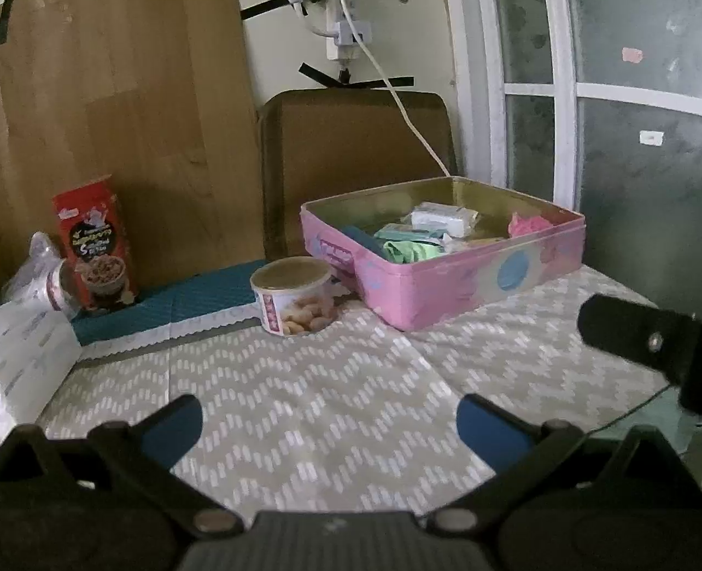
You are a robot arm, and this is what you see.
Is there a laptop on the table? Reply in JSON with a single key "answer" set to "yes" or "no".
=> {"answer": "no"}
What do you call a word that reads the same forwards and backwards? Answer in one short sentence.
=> It is called a palindrome.
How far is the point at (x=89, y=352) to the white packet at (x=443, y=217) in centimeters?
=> It's about 52.8 cm.
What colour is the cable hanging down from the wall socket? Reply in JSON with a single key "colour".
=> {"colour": "white"}
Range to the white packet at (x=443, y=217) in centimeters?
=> The camera is 61.1 cm from the white packet at (x=443, y=217).
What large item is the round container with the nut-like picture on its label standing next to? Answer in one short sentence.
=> It is standing next to an open pink box.
